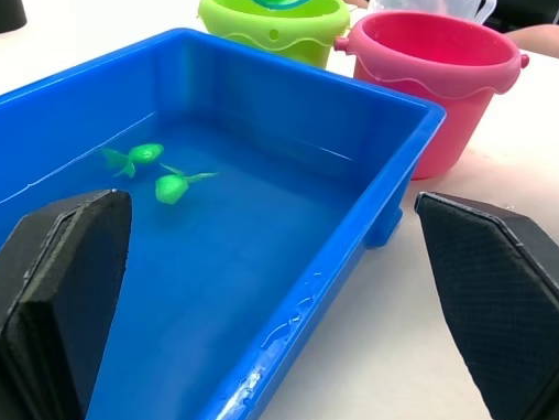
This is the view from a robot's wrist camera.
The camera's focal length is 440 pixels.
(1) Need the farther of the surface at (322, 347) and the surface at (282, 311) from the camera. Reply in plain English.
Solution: I'd go with the surface at (322, 347).
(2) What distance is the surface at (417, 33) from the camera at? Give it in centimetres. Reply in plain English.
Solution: 35.5 centimetres or so.
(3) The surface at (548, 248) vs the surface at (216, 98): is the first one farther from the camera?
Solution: Nope.
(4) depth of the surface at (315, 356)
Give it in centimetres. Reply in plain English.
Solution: About 20.0 centimetres.
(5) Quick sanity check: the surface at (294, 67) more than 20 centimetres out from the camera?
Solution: Yep.
